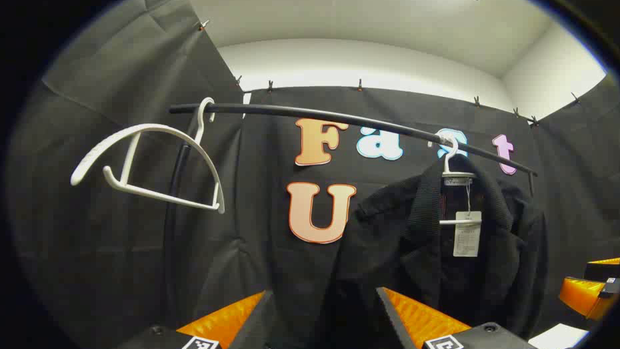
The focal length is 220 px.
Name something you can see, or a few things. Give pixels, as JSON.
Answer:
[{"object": "empty white hanger", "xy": [152, 159]}]

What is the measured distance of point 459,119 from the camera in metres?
0.988

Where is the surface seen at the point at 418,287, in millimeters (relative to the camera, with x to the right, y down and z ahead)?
(178, 208, 271)

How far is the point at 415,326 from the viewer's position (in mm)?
73

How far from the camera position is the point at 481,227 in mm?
261

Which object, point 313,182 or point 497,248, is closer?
point 497,248

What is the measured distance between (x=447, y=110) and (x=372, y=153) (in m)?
0.601

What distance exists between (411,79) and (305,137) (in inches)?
47.79

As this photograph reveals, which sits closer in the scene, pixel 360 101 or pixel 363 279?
pixel 363 279

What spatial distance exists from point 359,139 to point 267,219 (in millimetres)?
681

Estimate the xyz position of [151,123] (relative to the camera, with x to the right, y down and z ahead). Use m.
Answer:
(-0.485, -0.192, 0.502)

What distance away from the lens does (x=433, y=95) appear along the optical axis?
1102 mm

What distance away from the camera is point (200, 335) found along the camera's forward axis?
0.067m

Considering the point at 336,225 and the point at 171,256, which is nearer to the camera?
the point at 171,256

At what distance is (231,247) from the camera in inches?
37.92

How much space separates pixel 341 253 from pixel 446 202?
227 mm

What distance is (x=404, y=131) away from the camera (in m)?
0.355

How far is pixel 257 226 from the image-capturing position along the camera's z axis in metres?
1.068
